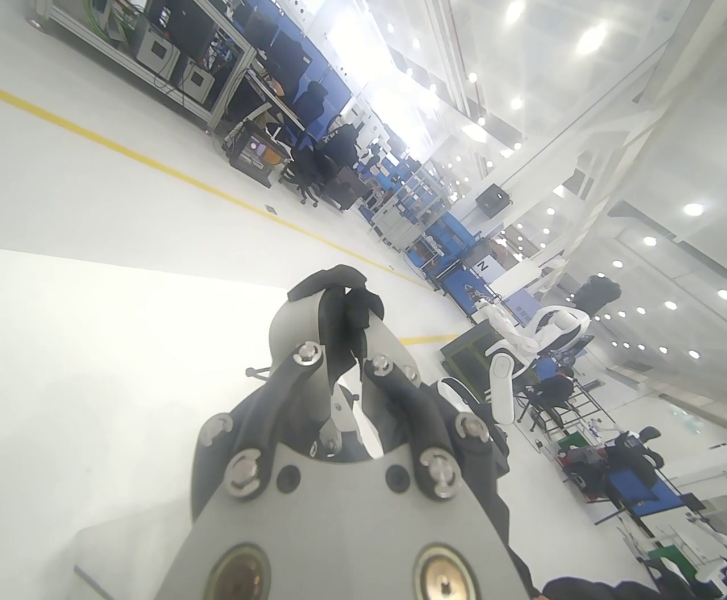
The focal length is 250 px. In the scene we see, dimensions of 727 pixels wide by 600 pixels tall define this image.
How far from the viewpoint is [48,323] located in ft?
0.901

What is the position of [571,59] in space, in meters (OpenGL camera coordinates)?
(5.199, 5.574, -5.933)

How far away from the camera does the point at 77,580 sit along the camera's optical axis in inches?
7.44

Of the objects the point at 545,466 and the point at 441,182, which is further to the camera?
the point at 441,182

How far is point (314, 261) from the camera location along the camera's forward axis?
2.564 meters

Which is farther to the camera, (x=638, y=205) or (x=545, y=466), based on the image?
(x=638, y=205)

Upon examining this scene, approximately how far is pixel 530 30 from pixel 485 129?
212.3 centimetres

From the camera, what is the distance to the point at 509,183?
6.767 m

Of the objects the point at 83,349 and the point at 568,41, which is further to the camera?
the point at 568,41

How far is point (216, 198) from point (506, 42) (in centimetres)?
903.4

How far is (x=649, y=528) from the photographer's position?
13.769 feet

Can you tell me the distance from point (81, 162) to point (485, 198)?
25.197 ft

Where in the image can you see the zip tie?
(253, 371)

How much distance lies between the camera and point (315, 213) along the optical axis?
3.648 m

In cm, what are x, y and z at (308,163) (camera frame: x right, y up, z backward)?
(-58.5, 189.6, -356.5)

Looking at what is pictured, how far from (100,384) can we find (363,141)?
4902 millimetres

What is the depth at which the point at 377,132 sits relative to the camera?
171.86 inches

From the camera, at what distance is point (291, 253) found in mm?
2317
